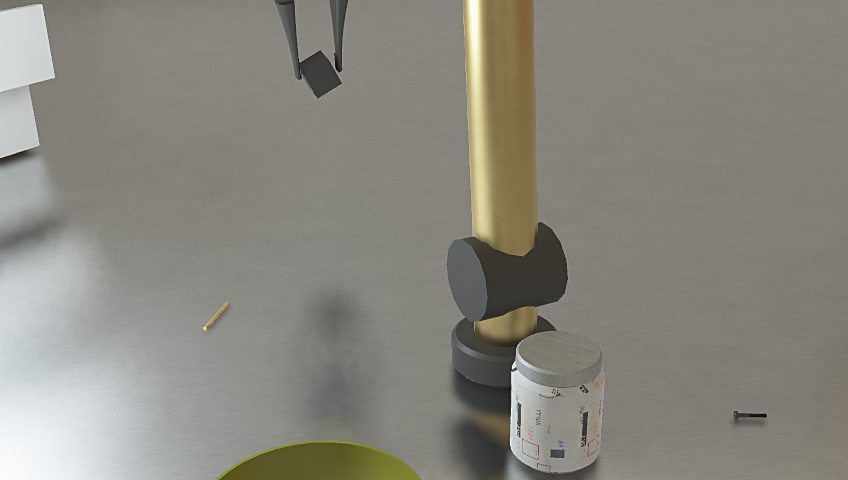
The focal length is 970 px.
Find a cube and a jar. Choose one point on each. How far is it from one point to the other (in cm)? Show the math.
Cube: pixel (319, 74), depth ≈ 131.8 cm
Jar: pixel (557, 401), depth ≈ 78.8 cm
Offset in the image plane ≈ 43.5 cm
Depth offset = 131.8 - 78.8 = 53.0 cm
Total distance = √(offset in the image plane² + depth offset²) = √(43.5² + 53.0²) = 68.6 cm
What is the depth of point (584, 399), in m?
0.791
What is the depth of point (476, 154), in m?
0.894
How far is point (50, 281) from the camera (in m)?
1.184
